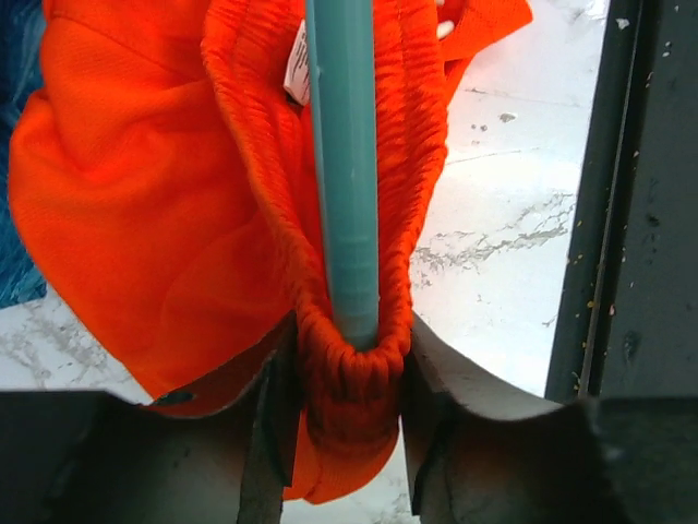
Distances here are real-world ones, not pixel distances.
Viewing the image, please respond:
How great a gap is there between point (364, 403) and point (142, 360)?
0.425ft

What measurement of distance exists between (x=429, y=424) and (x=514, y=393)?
21mm

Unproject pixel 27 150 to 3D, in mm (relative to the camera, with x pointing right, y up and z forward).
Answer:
(-141, 49, 182)

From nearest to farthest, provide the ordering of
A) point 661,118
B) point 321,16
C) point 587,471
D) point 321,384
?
1. point 587,471
2. point 321,16
3. point 321,384
4. point 661,118

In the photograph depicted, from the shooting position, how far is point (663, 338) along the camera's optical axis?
9.57 inches

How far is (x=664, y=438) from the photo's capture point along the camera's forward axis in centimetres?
3.2

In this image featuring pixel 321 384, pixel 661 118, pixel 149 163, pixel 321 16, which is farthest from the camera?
pixel 661 118

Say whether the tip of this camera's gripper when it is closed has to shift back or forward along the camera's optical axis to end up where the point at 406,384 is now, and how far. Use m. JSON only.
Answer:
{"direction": "back", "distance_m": 0.028}

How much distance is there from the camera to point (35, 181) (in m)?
0.182

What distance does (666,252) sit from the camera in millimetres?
242

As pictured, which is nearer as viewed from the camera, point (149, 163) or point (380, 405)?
point (380, 405)

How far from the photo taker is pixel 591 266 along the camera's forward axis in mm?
249

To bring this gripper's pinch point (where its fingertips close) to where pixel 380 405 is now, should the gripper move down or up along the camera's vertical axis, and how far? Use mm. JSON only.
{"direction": "down", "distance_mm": 18}

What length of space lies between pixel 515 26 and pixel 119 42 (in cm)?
18.5

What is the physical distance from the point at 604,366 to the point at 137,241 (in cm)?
26.2

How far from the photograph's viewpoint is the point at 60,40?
6.94 inches

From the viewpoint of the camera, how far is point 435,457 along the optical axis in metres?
0.084

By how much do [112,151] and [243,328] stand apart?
0.319 ft

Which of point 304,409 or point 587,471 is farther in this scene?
point 304,409

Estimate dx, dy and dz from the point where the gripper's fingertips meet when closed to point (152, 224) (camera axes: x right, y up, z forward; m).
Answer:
(-0.094, 0.037, 0.050)

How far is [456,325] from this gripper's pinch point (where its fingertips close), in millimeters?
118

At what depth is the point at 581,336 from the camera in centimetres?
25.0

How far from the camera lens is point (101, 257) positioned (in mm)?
194

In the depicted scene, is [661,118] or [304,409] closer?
[304,409]

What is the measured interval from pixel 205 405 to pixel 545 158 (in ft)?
0.776

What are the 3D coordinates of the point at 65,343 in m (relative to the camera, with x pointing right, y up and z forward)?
(-0.176, -0.048, 0.257)

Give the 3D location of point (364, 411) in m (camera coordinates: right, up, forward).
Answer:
(0.003, -0.038, 0.112)
